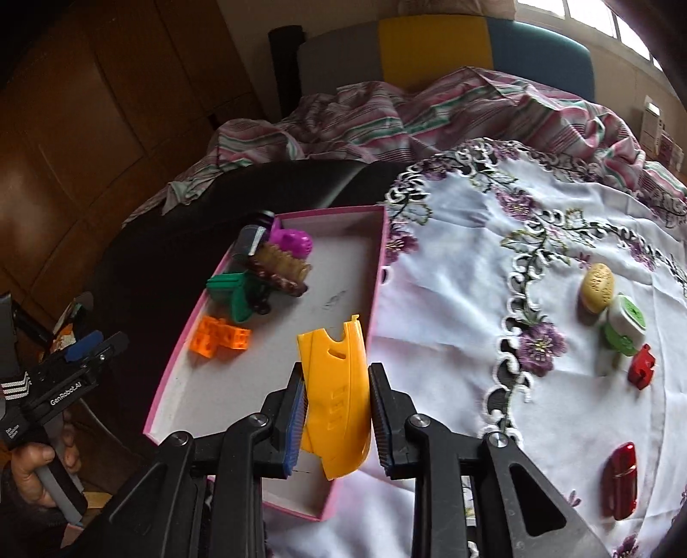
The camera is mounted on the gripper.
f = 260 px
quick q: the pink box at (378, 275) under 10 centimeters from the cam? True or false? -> false
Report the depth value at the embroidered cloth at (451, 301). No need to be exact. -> around 23 centimeters
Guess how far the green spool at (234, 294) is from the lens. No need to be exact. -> around 24 centimeters
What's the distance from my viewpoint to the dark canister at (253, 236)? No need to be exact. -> around 29 centimeters
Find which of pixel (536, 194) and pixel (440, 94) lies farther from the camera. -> pixel (440, 94)
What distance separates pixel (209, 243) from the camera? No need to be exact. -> around 40 centimeters
